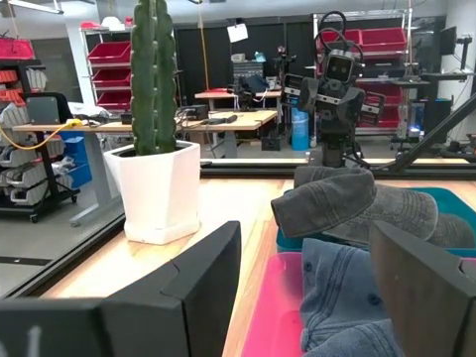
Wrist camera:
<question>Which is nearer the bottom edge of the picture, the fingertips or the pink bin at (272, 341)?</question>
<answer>The pink bin at (272, 341) is nearer the bottom of the picture than the fingertips.</answer>
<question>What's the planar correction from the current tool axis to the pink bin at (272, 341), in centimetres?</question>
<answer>Shift 1.7 cm to the left and 20.3 cm down.</answer>
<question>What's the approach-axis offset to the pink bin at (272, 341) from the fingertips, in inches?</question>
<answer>Still 5.8 in.</answer>
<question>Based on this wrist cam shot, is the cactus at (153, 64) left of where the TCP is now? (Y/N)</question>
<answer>Y</answer>
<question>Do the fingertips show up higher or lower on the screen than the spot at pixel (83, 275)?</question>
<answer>The fingertips are higher in the picture.</answer>
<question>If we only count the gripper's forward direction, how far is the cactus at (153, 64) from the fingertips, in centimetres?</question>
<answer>38.5 cm forward.</answer>
